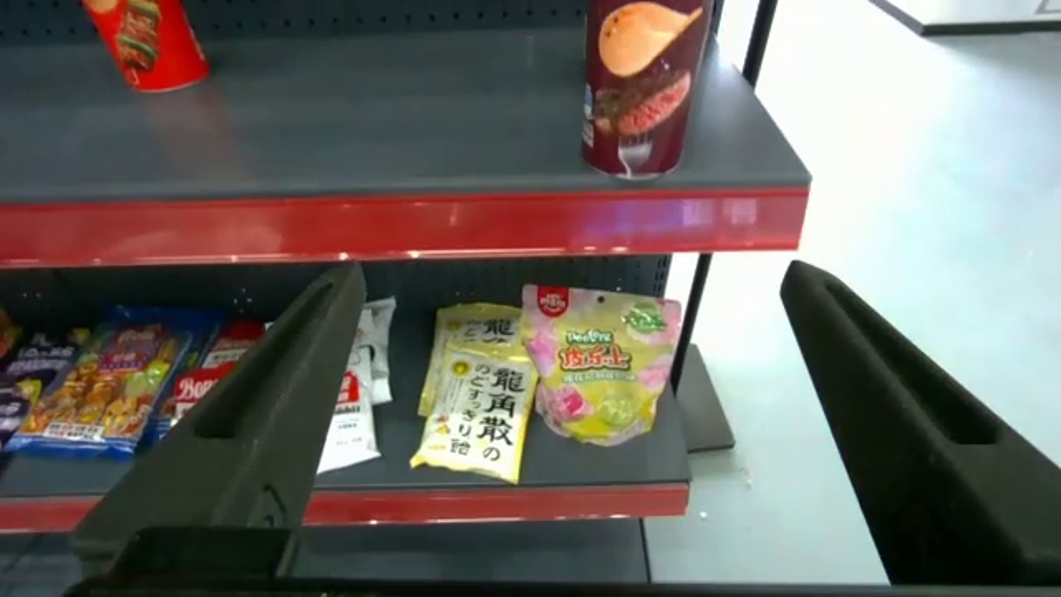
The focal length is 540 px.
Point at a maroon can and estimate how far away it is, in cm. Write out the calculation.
Position in the image: (644, 83)
Opposite edges: (586, 86), (690, 90)
Size in the image = sqrt((690 - 586)^2 + (90 - 86)^2) = 104 px
True size: about 6.0 cm
Depth = focal length * true size / size in the image = 540 * 6.0 / 104 = 31.2 cm
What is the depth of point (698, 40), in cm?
29.5
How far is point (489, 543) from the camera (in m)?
1.009
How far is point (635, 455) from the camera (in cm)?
67.3
